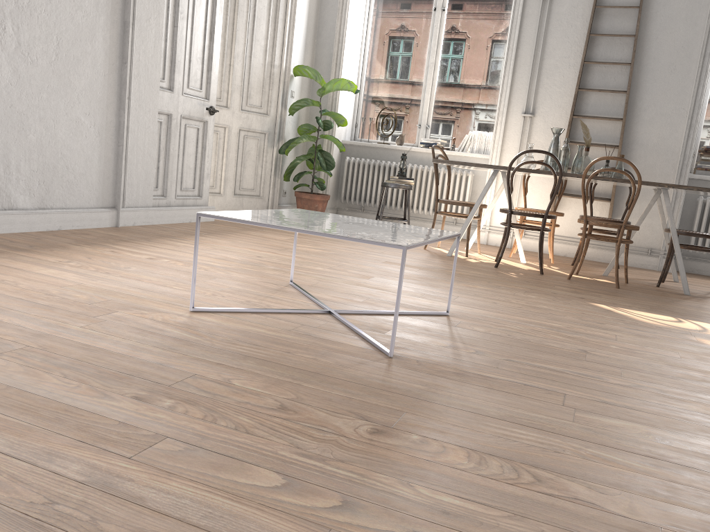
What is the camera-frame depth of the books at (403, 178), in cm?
658.3
